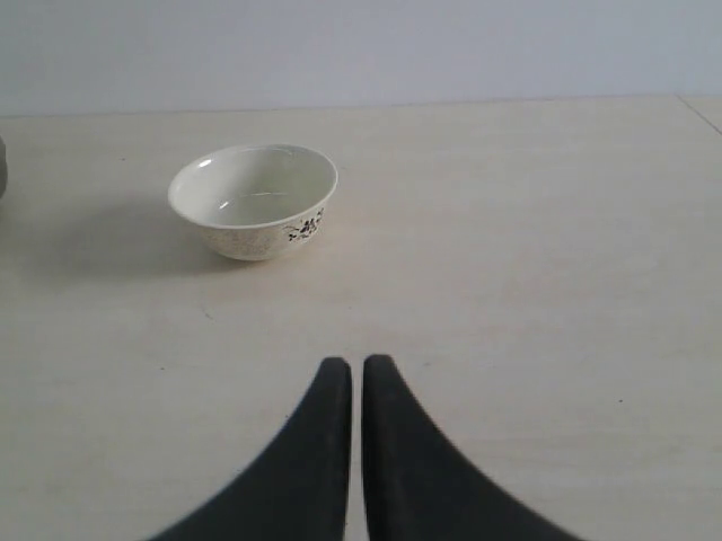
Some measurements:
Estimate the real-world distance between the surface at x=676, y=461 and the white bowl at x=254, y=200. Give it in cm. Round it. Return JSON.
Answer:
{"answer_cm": 35}
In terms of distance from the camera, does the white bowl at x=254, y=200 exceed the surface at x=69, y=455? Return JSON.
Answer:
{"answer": true}
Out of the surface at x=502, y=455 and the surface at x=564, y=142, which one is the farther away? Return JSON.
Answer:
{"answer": "surface at x=564, y=142"}
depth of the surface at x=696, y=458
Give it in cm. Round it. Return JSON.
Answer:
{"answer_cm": 29}
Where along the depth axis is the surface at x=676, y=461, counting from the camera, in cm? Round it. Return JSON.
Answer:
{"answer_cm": 29}
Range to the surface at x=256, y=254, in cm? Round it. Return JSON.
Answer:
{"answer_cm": 40}
